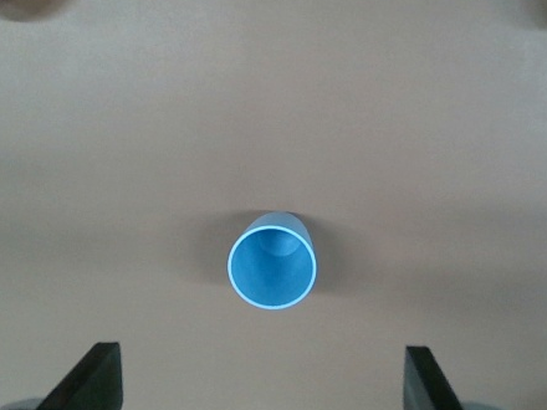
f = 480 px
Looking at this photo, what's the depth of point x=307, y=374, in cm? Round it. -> Around 57 cm.
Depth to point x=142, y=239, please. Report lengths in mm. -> Around 546 mm.
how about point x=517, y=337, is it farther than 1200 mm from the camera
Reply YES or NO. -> NO.
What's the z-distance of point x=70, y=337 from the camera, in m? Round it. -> Around 0.58 m.
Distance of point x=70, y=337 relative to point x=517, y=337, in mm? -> Around 517 mm.
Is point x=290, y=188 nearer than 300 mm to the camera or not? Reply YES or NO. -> NO.
